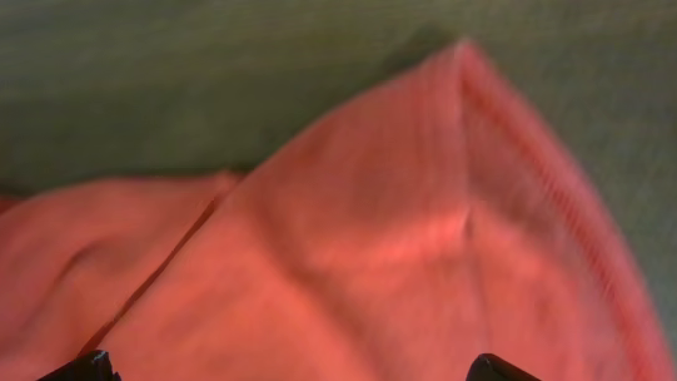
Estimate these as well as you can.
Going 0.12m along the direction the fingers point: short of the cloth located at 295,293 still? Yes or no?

no

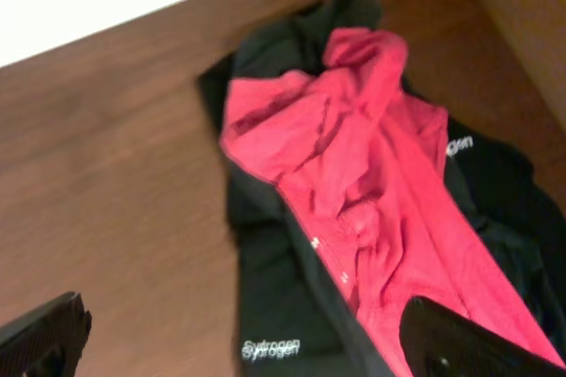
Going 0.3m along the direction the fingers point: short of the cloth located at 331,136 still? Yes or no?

no

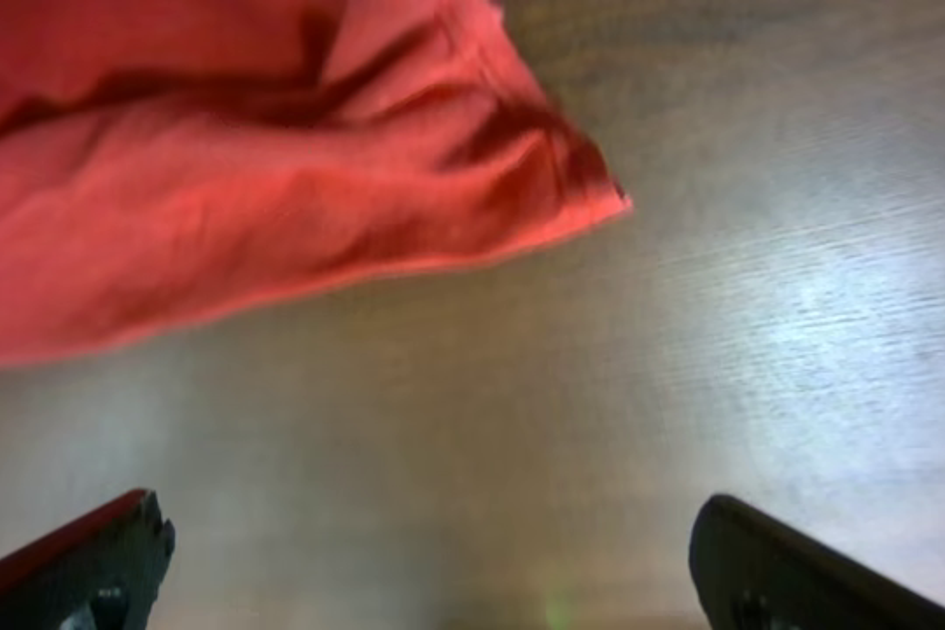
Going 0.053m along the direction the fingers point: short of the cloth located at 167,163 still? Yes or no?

yes

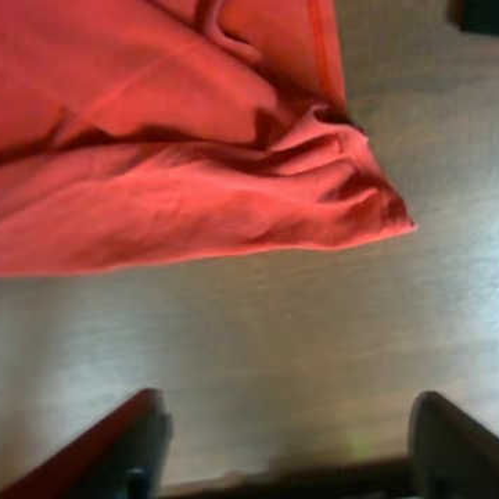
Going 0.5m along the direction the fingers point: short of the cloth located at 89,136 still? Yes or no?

no

